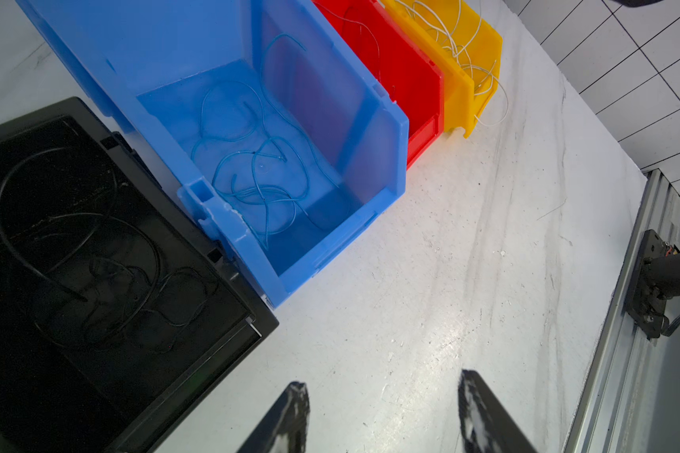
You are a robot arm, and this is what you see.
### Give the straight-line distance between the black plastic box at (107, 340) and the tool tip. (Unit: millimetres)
Roughly 207 millimeters

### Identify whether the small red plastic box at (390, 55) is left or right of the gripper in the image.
Right

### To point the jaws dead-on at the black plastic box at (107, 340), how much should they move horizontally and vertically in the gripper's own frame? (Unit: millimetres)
Left: 184 millimeters, down: 57 millimeters

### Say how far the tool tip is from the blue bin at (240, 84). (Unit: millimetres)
Roughly 303 millimeters

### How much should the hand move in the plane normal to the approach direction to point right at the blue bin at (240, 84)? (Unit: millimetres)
Left: 133 millimeters, up: 97 millimeters

